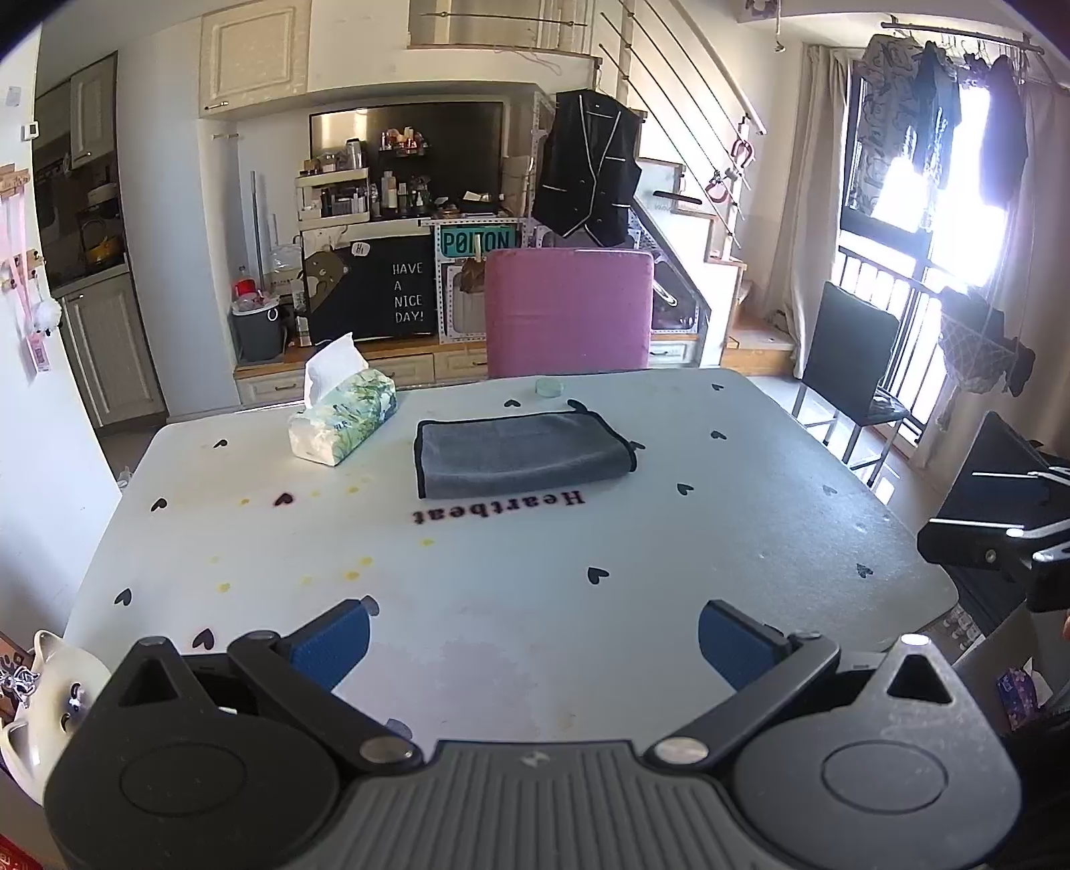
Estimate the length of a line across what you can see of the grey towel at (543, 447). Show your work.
True span: about 30.1 cm
Edges: (415, 465), (623, 436)
Span in the image = sqrt((623 - 415)^2 + (465 - 436)^2) = 210 px
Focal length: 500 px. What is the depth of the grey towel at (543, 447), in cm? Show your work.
Distance from the camera = focal length * true span / span in the image = 500 * 30.1 / 210 = 71.7 cm
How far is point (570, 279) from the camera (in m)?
1.989
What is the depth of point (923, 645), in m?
0.077
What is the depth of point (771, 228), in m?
2.654
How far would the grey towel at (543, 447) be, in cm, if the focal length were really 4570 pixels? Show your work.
Distance from the camera = focal length * true span / span in the image = 4570 * 30.1 / 210 = 655.0 cm
